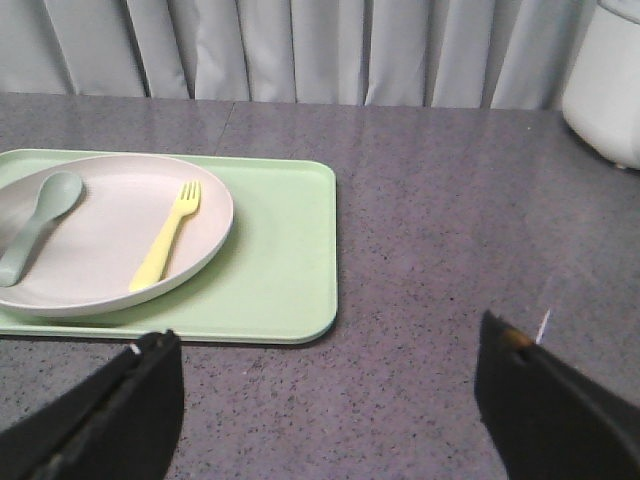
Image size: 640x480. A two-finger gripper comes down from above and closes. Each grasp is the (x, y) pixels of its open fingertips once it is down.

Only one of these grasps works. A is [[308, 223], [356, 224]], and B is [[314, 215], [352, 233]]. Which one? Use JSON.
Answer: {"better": "A", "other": "slips"}

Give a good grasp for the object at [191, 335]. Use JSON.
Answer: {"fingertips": [[319, 235], [346, 236]]}

